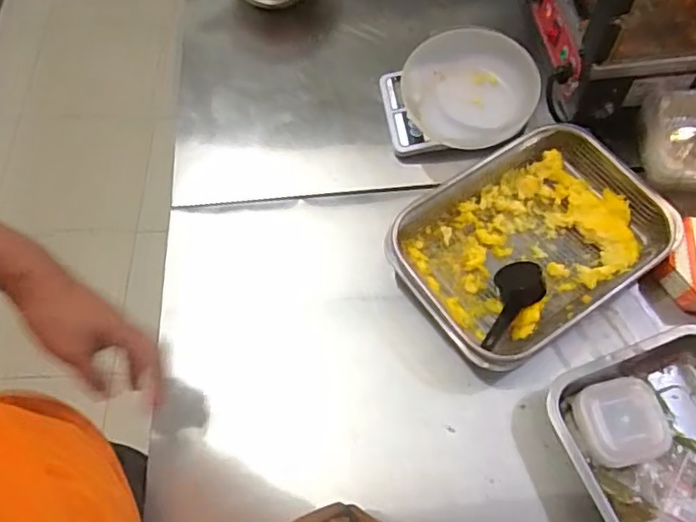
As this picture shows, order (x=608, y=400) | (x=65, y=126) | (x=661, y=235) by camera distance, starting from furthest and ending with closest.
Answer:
(x=65, y=126), (x=661, y=235), (x=608, y=400)

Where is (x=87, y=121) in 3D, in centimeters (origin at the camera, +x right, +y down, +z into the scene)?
(-100.0, -53.9, 229.0)

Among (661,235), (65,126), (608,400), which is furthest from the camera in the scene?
(65,126)

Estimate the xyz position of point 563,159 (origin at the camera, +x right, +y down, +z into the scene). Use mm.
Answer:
(276, -130, 751)

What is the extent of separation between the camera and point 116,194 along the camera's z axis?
2252 millimetres

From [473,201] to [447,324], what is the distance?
0.174 meters

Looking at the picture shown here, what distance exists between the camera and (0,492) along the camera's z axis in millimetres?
278

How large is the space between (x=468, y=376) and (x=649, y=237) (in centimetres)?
27.2

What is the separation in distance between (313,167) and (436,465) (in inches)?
16.20

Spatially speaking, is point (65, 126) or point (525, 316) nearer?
point (525, 316)

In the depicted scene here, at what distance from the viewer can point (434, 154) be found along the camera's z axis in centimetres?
79.8

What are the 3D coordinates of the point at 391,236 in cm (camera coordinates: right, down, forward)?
(5.0, -2.8, 66.9)

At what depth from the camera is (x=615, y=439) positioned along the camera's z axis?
59.4 centimetres

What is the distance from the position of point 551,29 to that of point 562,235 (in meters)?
0.298

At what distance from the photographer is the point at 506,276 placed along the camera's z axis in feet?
2.207

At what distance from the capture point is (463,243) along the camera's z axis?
727 mm

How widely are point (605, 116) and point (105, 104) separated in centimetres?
203.4

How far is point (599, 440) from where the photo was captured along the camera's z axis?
1.972 feet

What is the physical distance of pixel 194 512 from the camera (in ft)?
2.282

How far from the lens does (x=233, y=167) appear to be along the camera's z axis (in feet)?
2.725

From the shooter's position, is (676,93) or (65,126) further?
(65,126)

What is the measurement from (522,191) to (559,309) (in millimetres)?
159

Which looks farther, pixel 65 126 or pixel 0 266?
pixel 65 126
